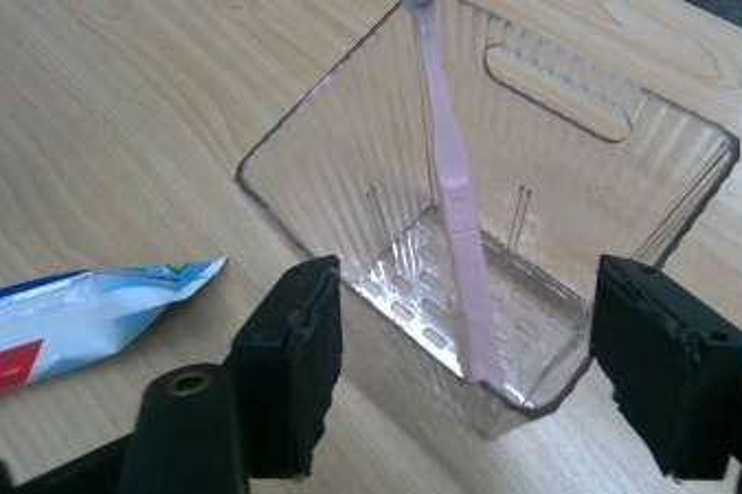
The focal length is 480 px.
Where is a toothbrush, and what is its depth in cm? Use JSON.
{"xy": [464, 229], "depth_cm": 16.8}
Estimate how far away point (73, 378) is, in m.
0.224
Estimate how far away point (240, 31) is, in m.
0.326
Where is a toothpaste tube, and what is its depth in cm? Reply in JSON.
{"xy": [45, 323], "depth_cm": 20.5}
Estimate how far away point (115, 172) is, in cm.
27.8
